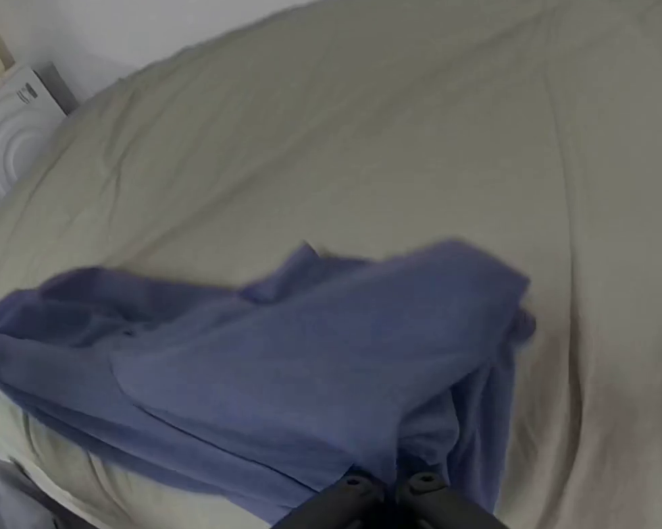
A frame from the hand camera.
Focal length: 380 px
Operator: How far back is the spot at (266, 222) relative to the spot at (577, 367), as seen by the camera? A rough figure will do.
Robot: 16 centimetres
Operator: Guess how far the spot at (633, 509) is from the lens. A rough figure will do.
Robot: 12 centimetres
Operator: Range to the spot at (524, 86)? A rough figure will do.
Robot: 33 centimetres
